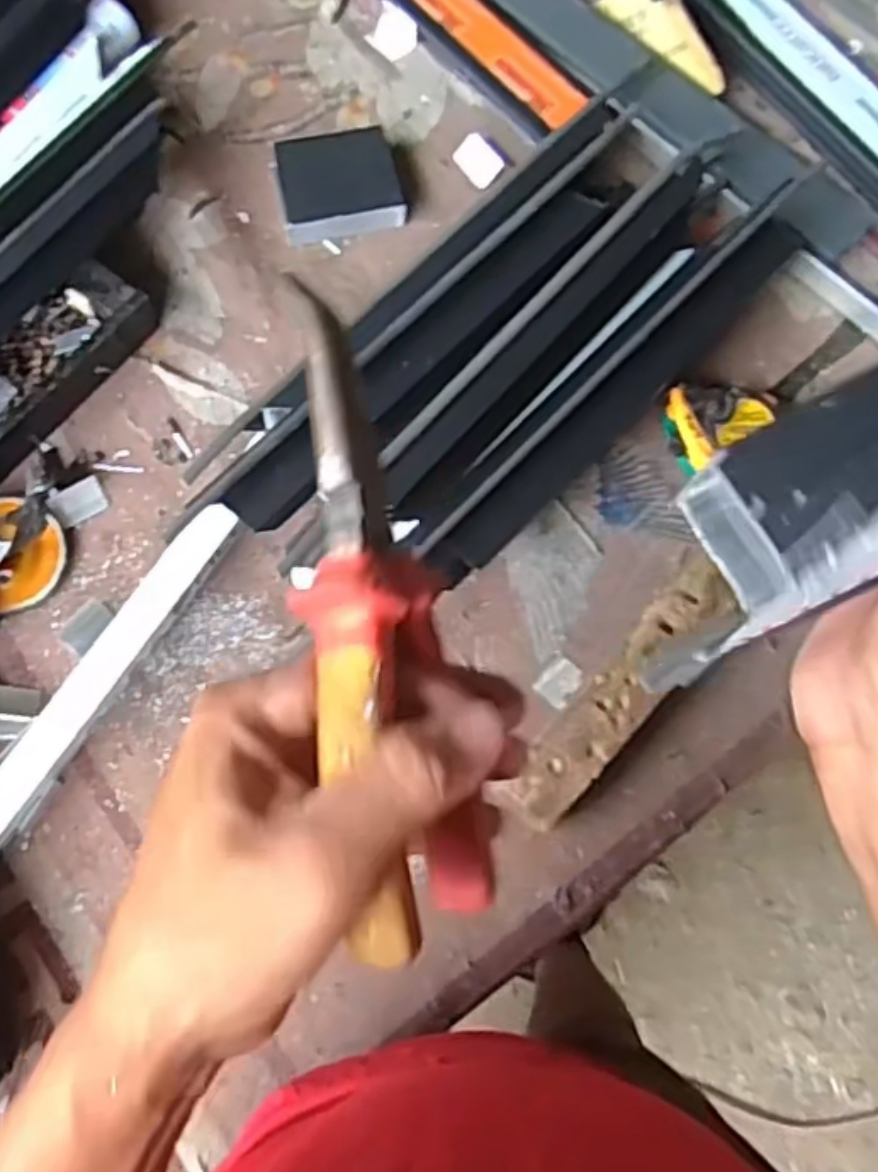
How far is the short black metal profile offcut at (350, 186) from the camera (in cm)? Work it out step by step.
Edge pixels: (279, 198), (402, 173)
Actual span ≈ 9.6 cm
Span in the image = √((402 - 279)² + (198 - 173)²) = 126 px
Focal length ≈ 960 px
Depth = focal length · actual span / span in the image = 960 · 9.6 / 126 = 73.1 cm
